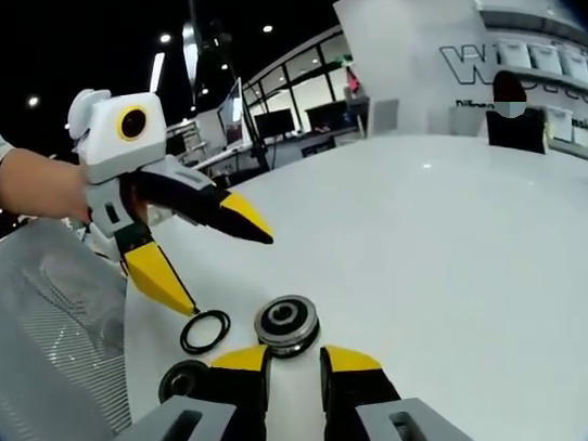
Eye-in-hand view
The point at 165,238 lies at roughly 0.425 metres from the camera.
The point at 315,275 lies at roughly 0.203 metres from the camera.
The point at 105,232 lies at roughly 0.112 metres from the camera.
The point at 169,279 lies at roughly 0.107 metres from the camera.
The point at 257,196 lies at roughly 0.513 metres from the camera.
The point at 299,47 lies at roughly 2.857 metres from the camera.
